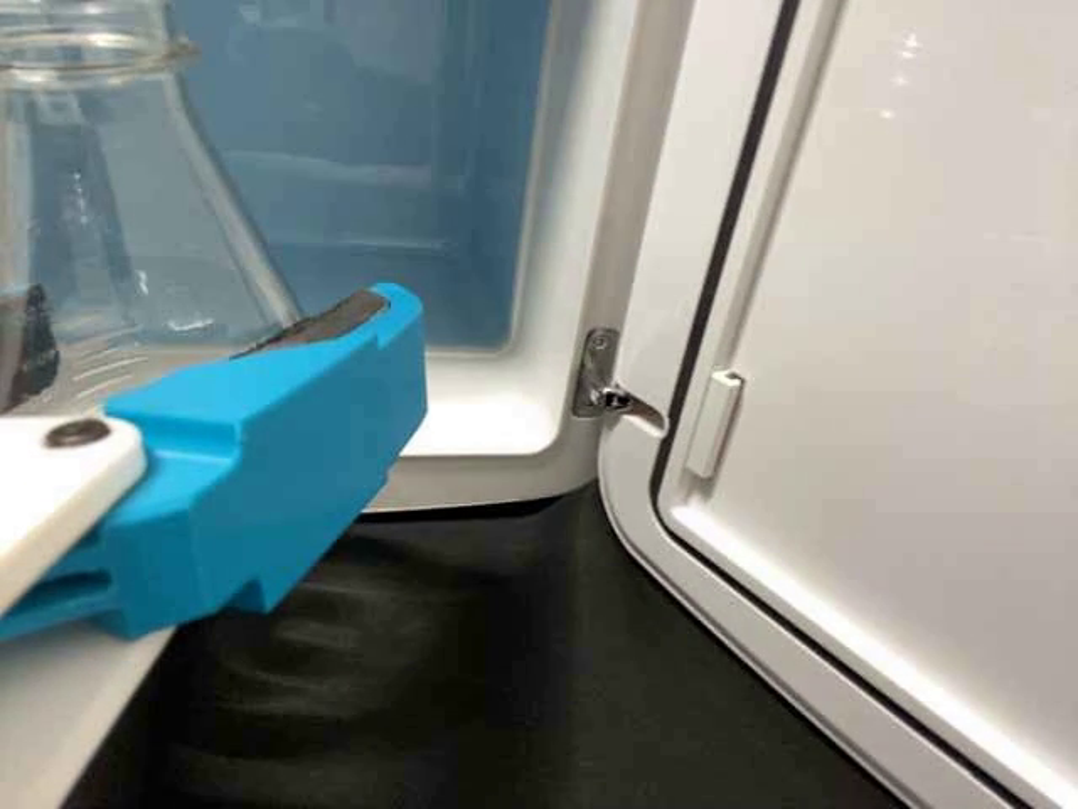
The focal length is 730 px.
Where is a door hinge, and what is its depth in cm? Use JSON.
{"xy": [600, 396], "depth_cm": 24.7}
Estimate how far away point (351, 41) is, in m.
0.38
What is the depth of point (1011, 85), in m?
0.15
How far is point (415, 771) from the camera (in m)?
0.19
